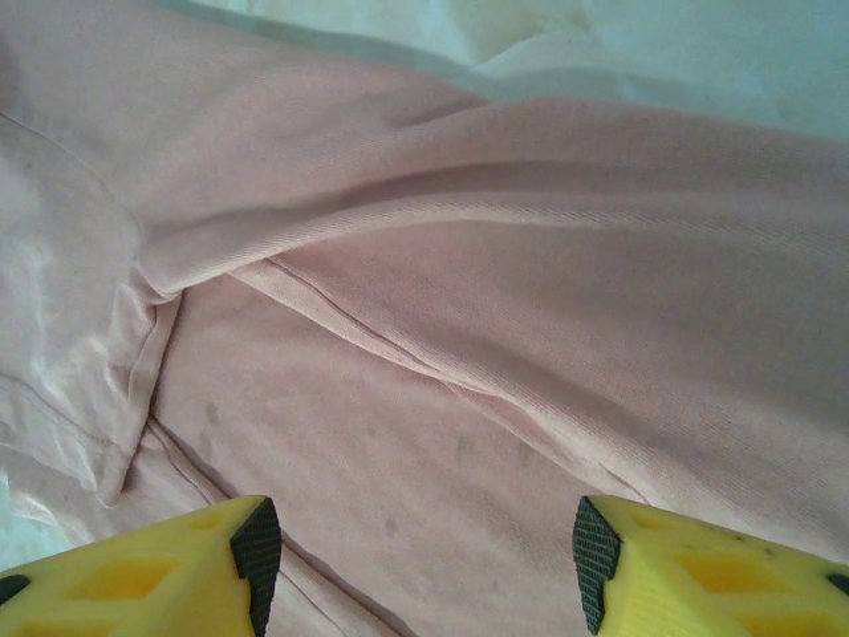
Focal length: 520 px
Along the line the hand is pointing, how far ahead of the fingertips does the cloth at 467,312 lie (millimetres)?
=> 75mm
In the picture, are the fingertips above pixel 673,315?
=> no
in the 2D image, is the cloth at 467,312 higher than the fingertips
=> yes
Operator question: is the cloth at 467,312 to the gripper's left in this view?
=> no
